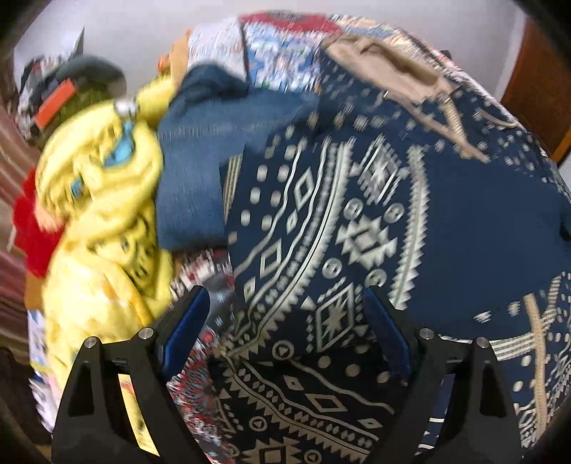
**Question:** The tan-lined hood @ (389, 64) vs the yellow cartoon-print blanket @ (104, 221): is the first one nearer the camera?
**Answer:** no

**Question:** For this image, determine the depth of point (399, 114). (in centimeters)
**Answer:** roughly 18.7 centimeters

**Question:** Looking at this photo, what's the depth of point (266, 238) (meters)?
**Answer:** roughly 0.153 meters

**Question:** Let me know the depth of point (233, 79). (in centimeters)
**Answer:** roughly 25.5 centimeters

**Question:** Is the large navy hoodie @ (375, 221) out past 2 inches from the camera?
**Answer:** yes

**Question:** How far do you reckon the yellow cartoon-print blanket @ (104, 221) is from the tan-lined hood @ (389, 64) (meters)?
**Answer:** roughly 0.425 meters

